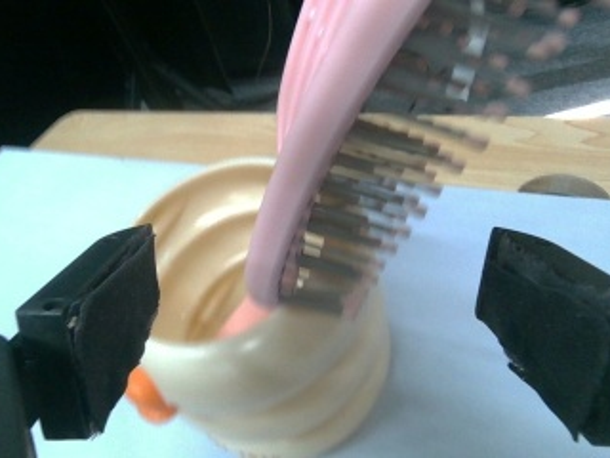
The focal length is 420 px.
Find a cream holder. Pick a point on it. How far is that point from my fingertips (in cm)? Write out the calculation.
Where the fingertips would meet: pixel (308, 252), depth ≈ 11.2 cm
Cream holder: pixel (271, 380), depth ≈ 12.5 cm
Forward = object depth - fingertip depth = 12.5 - 11.2 = 1.3 cm
Right of the fingertips ≈ -1.0 cm
Down from the fingertips ≈ 3.9 cm
Distance = √(forward² + right² + down²) = √(1.3² + (-1.0)² + 3.9²) = 4.2 cm
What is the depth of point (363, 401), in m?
0.169
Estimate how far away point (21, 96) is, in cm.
117.5
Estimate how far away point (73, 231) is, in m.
0.338
